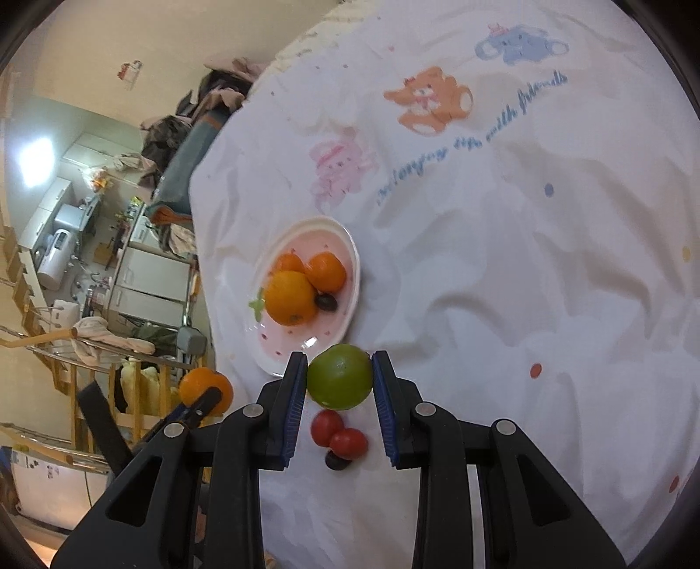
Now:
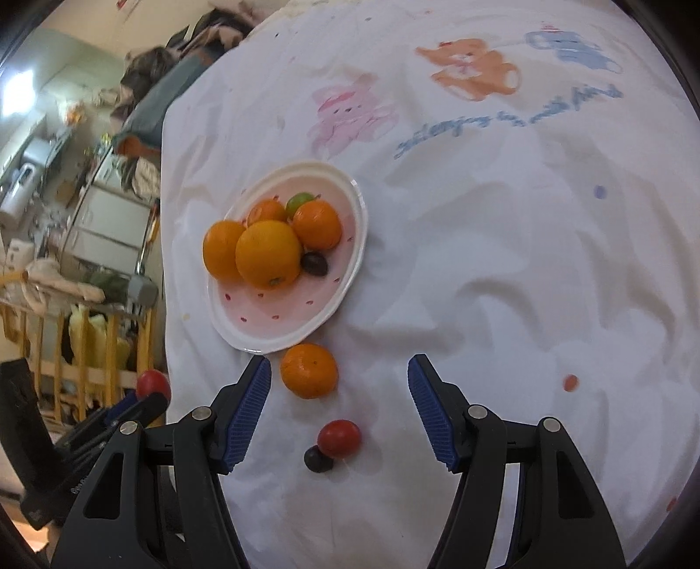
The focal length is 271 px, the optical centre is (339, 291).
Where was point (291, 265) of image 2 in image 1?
[306, 305]
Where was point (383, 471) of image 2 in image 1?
[388, 463]
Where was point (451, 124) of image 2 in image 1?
[414, 166]
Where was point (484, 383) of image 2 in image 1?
[458, 380]
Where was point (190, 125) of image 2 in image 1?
[213, 192]
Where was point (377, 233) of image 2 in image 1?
[370, 270]
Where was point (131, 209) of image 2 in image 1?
[170, 265]
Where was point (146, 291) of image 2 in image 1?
[195, 342]
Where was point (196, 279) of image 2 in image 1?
[238, 325]
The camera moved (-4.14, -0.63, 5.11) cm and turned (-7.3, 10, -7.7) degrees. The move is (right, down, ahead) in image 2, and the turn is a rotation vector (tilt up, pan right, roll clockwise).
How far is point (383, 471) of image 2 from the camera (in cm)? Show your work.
Match in image 1: (388, 463)
Lens distortion: too large to triangulate
Estimated depth ~ 15.5 cm
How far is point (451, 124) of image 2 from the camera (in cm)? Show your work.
Match in image 1: (414, 166)
Lens distortion: too large to triangulate
Estimated depth ~ 18.1 cm
